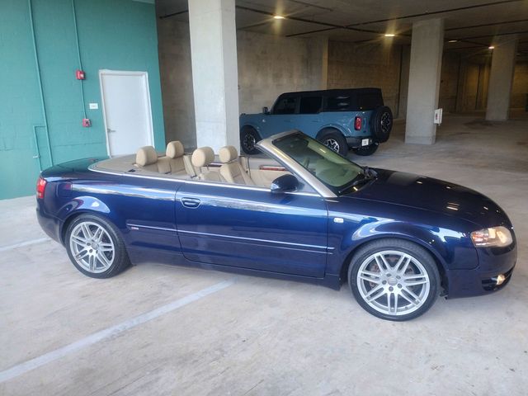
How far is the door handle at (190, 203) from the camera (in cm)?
311.4
